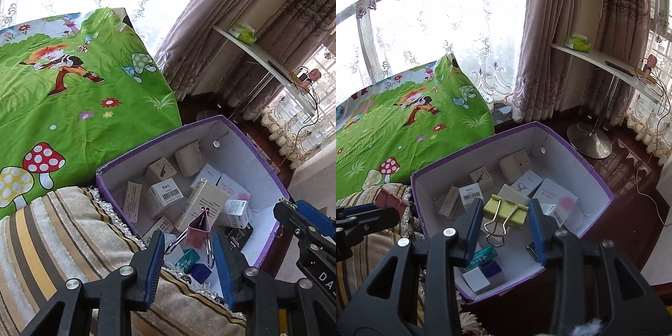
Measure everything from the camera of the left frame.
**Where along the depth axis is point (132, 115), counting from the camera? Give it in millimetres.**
298 millimetres

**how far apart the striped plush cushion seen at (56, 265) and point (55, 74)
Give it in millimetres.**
364 millimetres

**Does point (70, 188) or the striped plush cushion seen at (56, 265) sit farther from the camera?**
point (70, 188)

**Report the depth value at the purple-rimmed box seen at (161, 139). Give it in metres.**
0.29 metres

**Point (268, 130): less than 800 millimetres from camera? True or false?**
false

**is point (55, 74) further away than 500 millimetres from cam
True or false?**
false

